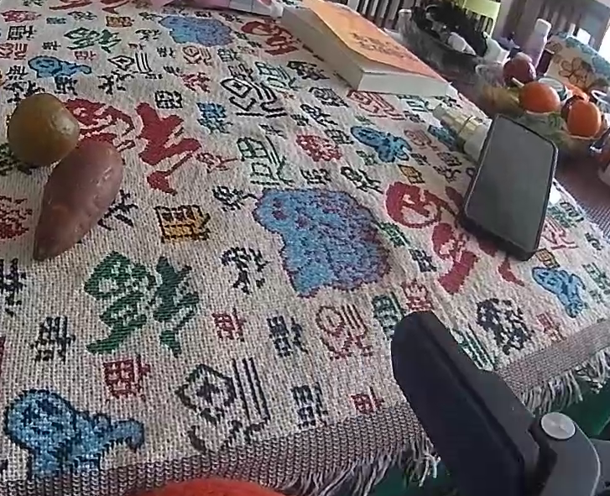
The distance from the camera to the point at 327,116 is 474 mm.
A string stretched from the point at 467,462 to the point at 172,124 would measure 356 mm.
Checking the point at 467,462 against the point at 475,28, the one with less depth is the point at 467,462.
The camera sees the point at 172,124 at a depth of 387 mm.
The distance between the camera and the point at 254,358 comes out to 255 mm.
